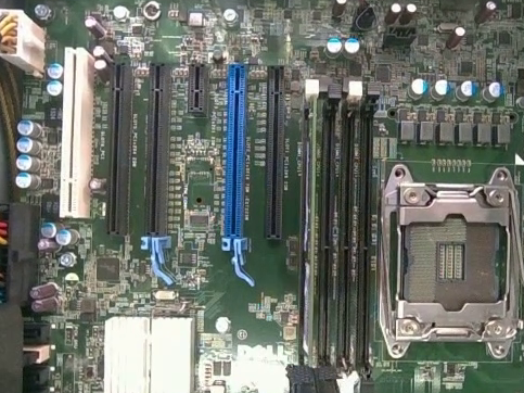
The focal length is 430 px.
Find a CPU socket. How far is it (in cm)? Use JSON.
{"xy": [452, 278], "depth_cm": 23.0}
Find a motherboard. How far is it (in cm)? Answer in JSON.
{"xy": [352, 177], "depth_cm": 23.0}
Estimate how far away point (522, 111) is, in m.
0.23
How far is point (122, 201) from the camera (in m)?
0.23
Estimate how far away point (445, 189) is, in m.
0.23
